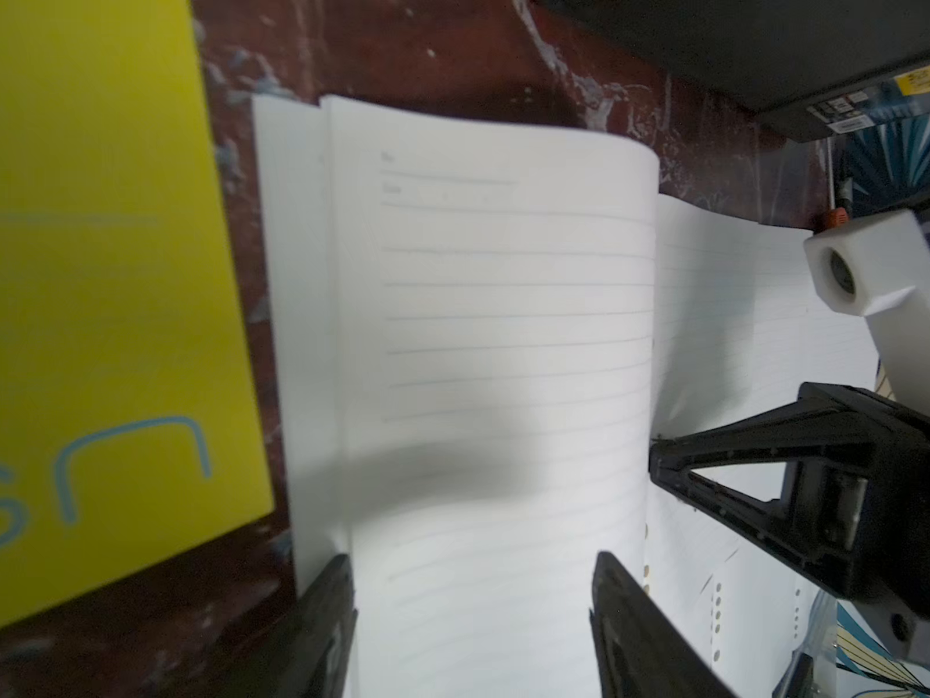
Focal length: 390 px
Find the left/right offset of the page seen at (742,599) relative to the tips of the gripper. Best guess: 0.21 metres right.
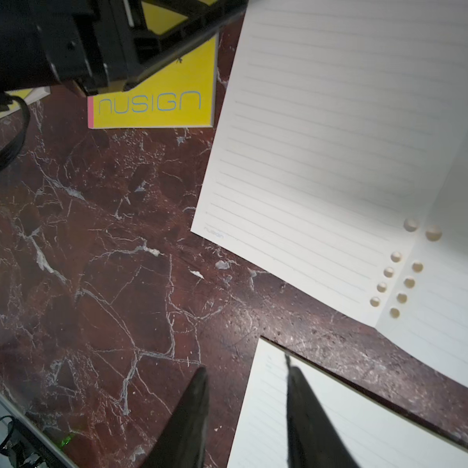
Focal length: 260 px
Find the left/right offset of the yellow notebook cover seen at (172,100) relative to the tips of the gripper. Best guess: 0.06 metres left.
